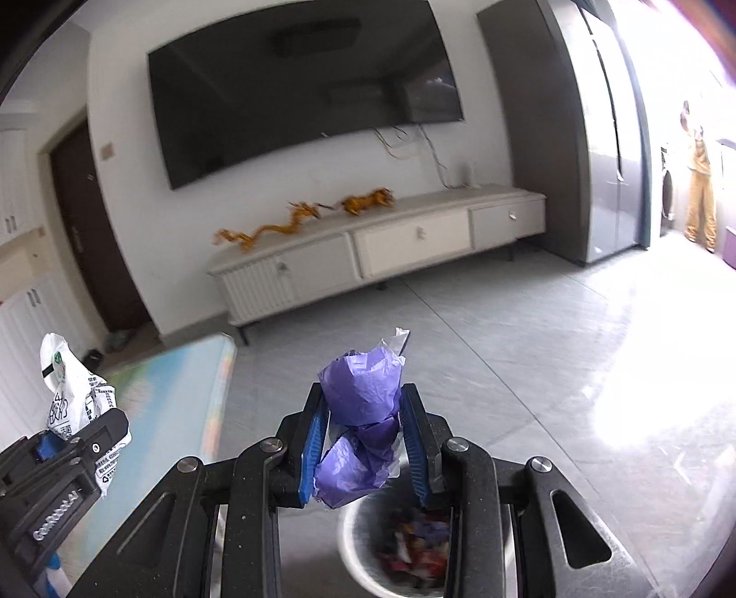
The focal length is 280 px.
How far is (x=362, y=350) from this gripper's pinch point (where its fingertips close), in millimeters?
954

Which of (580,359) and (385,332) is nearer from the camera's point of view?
(580,359)

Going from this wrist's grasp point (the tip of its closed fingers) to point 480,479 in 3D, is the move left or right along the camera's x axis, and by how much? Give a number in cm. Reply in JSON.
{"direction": "right", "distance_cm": 3.1}

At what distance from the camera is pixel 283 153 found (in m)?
1.152

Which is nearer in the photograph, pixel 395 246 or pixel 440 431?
pixel 440 431

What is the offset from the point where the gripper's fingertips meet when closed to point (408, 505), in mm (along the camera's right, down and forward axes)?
(82, 302, 306)

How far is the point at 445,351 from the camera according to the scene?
0.974 metres

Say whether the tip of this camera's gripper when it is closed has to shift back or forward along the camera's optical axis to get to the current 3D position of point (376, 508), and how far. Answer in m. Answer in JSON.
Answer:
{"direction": "forward", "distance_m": 0.255}

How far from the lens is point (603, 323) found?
86.6cm

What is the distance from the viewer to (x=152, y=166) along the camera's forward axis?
3.206 ft

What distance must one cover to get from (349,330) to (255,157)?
924 mm

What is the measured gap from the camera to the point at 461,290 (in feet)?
4.272

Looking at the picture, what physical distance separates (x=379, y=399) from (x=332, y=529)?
2.043 ft

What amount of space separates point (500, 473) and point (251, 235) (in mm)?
1435

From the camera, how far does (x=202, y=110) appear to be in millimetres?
877

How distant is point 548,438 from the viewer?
1.912 ft

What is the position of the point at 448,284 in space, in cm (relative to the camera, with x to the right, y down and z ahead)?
(42.4, -17.7, 136.5)

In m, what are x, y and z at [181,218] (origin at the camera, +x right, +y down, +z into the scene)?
(-0.920, -0.516, 1.155)

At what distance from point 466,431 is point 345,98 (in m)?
1.450

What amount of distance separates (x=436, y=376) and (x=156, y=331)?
1965 mm

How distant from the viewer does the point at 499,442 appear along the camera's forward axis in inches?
24.56

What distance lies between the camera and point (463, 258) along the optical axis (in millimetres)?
1589

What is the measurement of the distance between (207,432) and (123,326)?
253.4cm

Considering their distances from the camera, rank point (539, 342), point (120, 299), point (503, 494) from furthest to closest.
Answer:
1. point (120, 299)
2. point (539, 342)
3. point (503, 494)

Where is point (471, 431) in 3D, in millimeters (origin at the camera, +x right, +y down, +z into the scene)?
(290, 297, 677)

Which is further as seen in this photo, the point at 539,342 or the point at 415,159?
the point at 415,159

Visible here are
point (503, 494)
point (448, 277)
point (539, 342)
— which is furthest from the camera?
point (448, 277)
